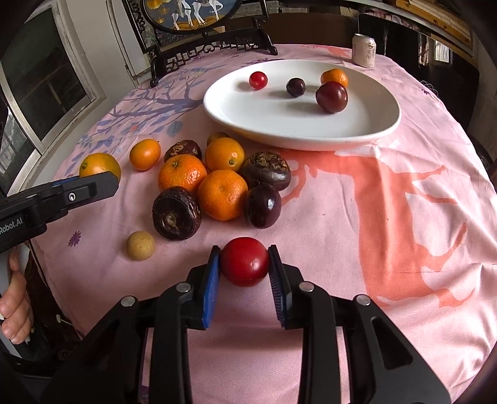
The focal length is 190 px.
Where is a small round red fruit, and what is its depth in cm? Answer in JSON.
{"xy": [244, 261], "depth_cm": 10.1}
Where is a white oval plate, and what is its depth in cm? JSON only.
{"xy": [295, 141], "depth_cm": 13.9}
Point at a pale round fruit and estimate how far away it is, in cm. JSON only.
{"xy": [140, 245], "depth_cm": 12.6}
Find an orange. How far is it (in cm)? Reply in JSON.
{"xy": [99, 165], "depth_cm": 10.8}
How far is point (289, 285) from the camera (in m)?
0.078
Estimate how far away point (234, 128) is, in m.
0.158
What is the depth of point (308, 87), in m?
0.242
